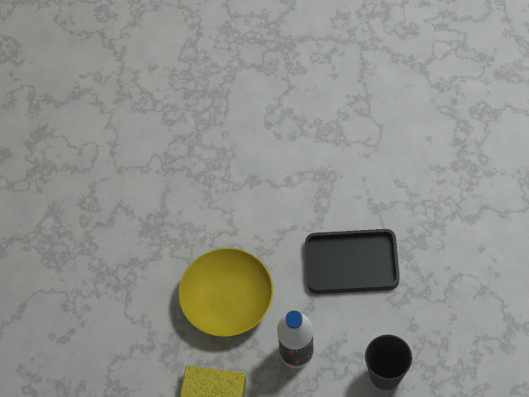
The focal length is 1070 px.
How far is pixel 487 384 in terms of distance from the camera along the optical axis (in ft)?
6.614

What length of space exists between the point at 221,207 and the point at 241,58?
0.367 metres

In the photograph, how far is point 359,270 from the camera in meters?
2.129

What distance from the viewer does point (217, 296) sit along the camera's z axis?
6.954 ft

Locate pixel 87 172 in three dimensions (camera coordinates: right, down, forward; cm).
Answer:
(-37.5, -5.5, 226.4)

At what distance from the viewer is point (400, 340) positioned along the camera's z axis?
76.82 inches

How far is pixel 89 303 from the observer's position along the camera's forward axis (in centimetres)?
213.3

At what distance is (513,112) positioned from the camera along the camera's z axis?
7.453ft

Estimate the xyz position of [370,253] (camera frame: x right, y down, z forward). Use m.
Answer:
(0.213, 0.110, 2.143)

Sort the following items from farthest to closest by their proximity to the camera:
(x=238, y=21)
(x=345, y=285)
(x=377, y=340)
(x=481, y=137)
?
(x=238, y=21), (x=481, y=137), (x=345, y=285), (x=377, y=340)

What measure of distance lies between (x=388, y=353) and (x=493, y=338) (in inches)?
8.25

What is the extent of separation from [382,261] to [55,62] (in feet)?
2.831

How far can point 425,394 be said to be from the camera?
2.014 meters

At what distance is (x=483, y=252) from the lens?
2134 millimetres

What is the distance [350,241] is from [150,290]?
0.415 meters

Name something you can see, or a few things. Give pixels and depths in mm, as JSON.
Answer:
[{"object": "bottle", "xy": [295, 339], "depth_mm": 1921}, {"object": "cup", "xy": [388, 361], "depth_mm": 2042}]

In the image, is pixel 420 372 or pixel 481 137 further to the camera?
pixel 481 137

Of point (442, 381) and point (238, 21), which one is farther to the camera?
point (238, 21)
